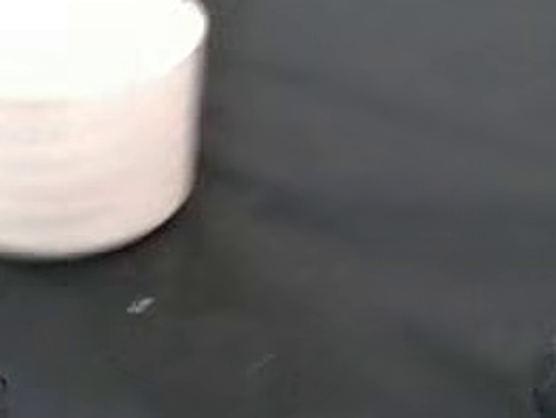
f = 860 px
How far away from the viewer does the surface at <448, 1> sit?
It's 31.7 cm away.
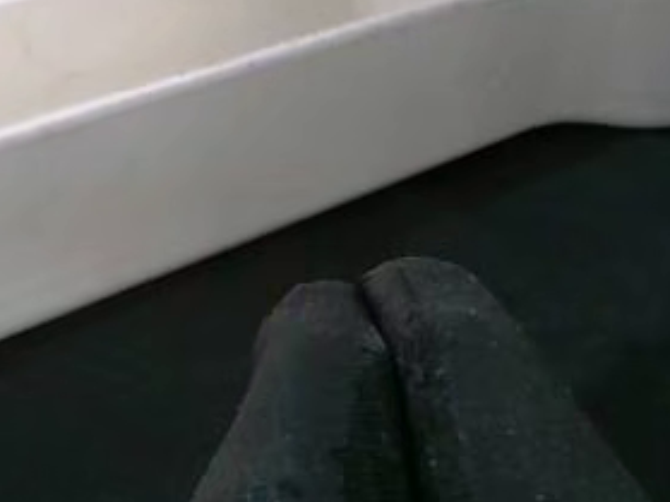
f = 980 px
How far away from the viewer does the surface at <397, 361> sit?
It's 7.9 cm away.
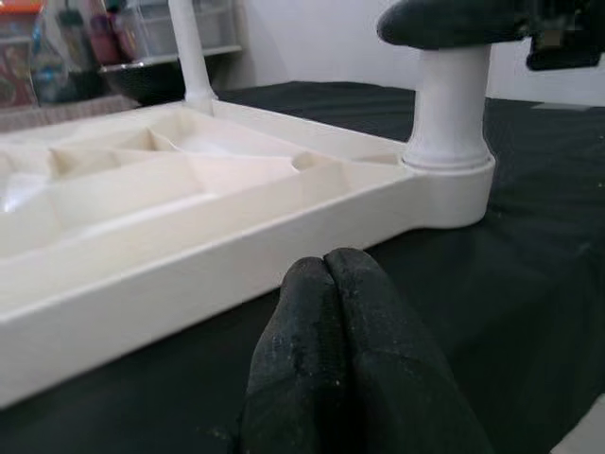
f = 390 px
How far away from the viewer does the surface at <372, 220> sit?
It's 21.5 cm away.
